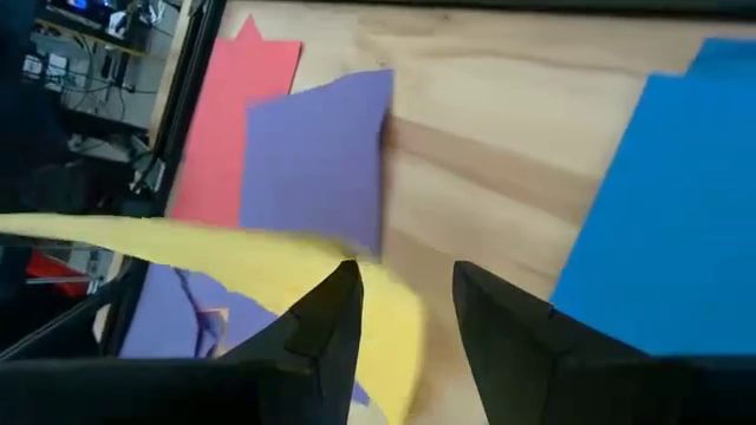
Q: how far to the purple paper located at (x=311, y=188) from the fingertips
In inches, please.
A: 12.4 inches
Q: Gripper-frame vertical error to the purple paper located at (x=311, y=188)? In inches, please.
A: down: 2.5 inches
